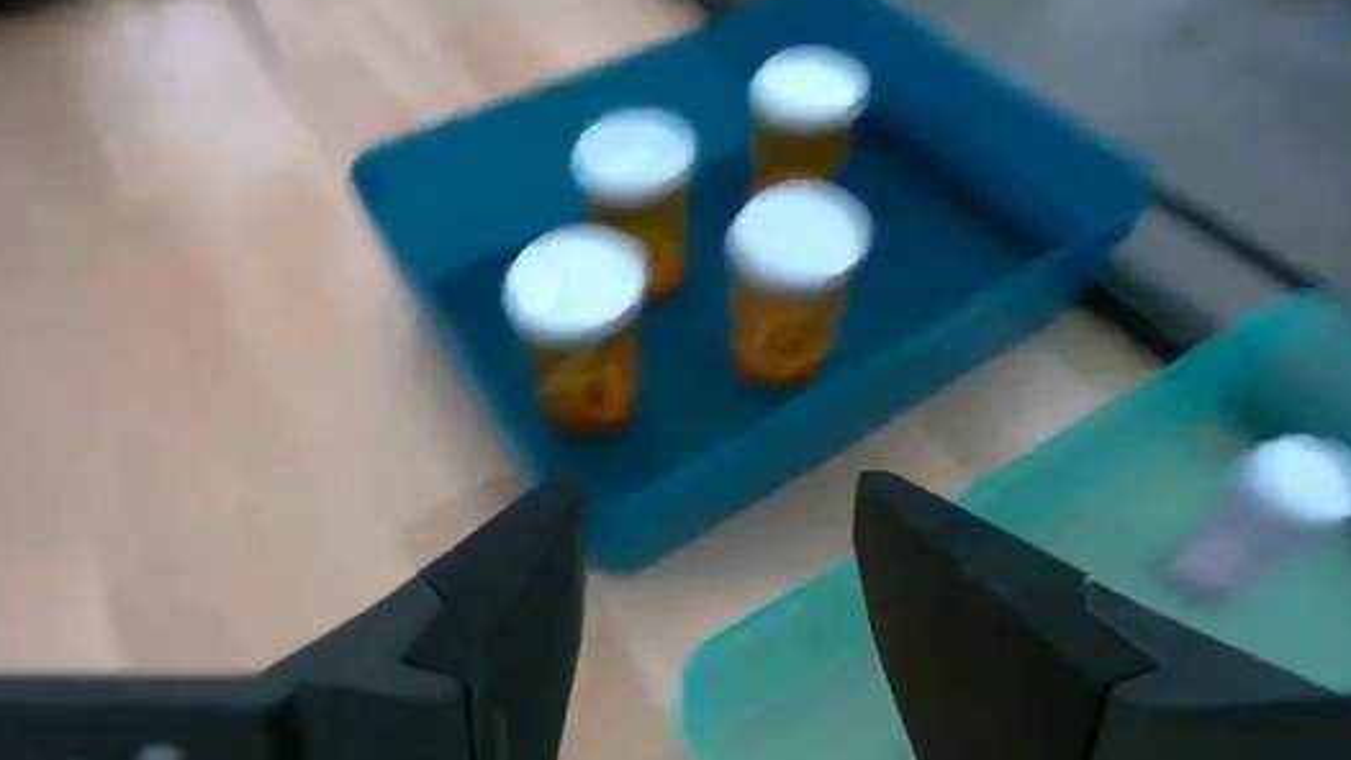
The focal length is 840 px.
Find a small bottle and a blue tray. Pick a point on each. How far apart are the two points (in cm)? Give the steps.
Small bottle: at (800, 234), depth ≈ 28.6 cm
Blue tray: at (1005, 201), depth ≈ 36.6 cm
Difference across the image ≈ 11.0 cm
Depth difference = 36.6 - 28.6 = 8.0 cm
Total distance = √(difference across the image² + depth difference²) = √(11.0² + 8.0²) = 13.6 cm
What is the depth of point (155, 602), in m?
0.28
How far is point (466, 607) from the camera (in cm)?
7.1
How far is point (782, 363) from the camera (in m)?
0.32
